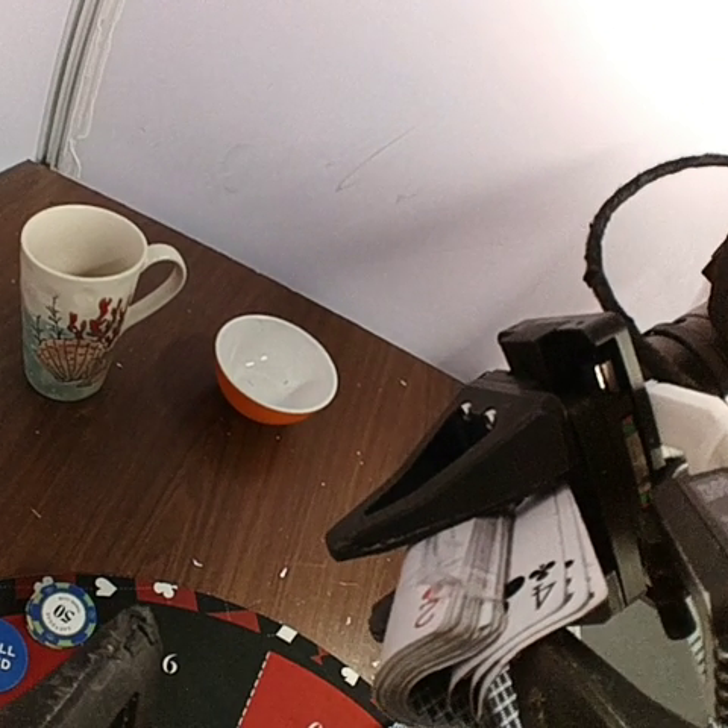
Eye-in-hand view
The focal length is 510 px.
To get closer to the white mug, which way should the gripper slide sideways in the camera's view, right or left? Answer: left
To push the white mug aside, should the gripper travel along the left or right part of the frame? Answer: left
